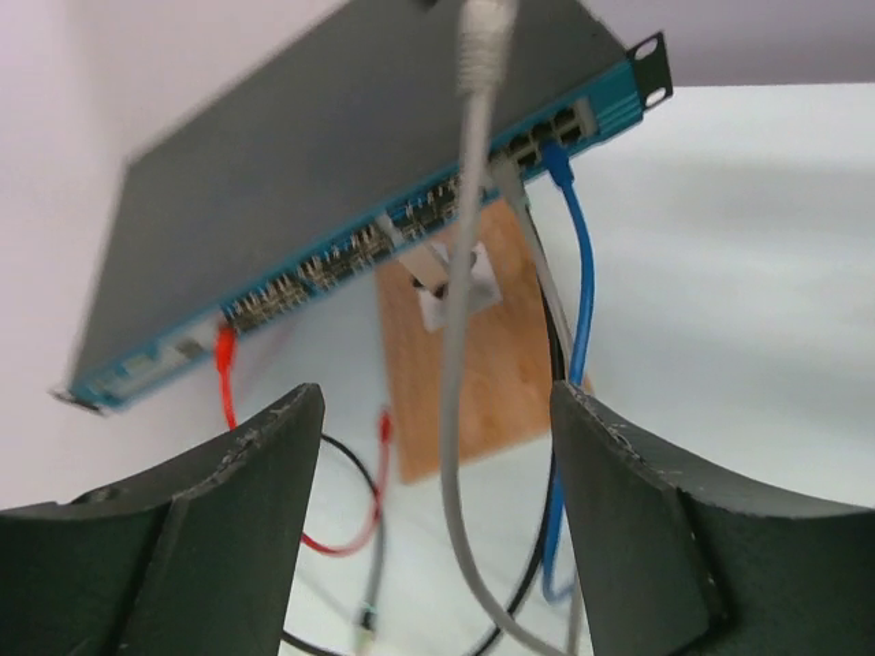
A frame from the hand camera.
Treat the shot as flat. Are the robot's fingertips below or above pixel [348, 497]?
Above
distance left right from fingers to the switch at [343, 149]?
Left by 6.5 centimetres
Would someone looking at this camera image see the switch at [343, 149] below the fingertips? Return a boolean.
False
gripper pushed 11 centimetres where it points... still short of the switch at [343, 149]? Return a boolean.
True
